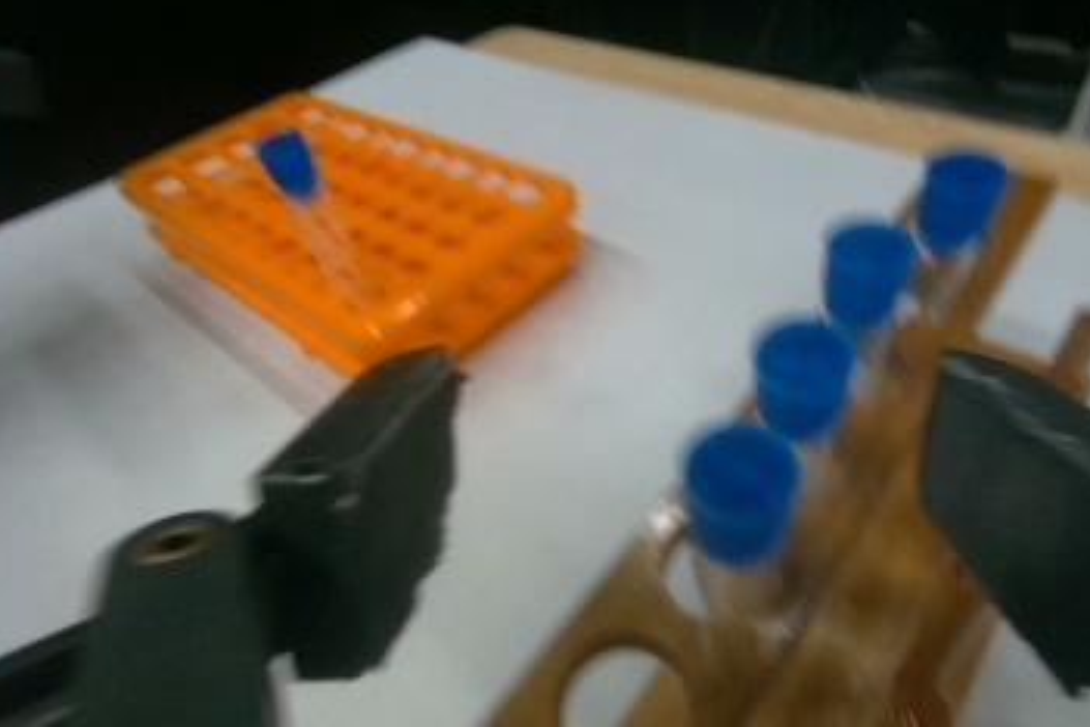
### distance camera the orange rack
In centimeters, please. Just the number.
29.2

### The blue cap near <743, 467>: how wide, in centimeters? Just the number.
1.5

